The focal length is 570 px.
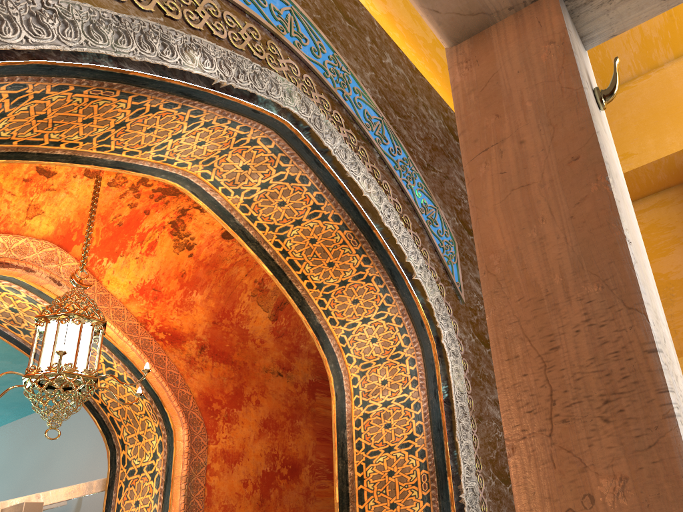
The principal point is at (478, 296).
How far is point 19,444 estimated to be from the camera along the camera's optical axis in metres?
8.47

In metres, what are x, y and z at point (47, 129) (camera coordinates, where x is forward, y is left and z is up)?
(3.08, 2.36, 0.91)

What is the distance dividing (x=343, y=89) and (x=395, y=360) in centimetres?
233

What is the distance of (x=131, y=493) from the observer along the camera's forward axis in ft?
19.9

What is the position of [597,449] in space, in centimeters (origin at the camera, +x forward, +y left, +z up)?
(79, -17, -21)

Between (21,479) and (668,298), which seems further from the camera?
(21,479)

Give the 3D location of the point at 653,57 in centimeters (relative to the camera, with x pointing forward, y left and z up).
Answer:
(699, -211, 294)

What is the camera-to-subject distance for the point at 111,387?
6091 millimetres

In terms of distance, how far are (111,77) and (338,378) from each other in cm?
306

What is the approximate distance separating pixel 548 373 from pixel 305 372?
7.64m

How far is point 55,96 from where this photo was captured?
278cm

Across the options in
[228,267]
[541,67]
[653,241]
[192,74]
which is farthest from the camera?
[653,241]

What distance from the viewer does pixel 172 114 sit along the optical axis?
343 centimetres

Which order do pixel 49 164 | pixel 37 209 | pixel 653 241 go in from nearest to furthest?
pixel 49 164 < pixel 37 209 < pixel 653 241

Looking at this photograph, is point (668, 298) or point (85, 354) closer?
point (85, 354)

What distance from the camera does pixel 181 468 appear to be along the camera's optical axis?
5847 mm

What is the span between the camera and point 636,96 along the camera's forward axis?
712 cm

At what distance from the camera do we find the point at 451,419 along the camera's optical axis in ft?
15.4

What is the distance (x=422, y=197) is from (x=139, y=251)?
303 cm

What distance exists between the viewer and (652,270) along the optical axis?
707 cm

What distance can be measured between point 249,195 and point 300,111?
35.0 inches

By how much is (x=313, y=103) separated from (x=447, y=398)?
2.51 meters

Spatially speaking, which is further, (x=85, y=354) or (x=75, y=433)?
(x=75, y=433)
